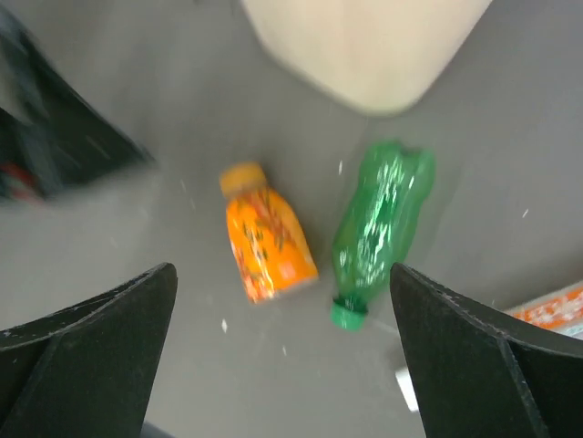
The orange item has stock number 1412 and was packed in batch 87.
Depth-wise, which is further back, point (390,236) or the bin seen at (364,46)?
point (390,236)

What distance is there between the orange bottle seen at (269,239) and the bin seen at (364,46) (centimetres)?
15.0 cm

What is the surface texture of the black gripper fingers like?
The black fingers have a finely ribbed or grainy surface.

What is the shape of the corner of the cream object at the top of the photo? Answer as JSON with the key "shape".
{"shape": "rounded"}

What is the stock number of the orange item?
Stock number 1412

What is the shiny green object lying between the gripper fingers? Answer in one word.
Bottle

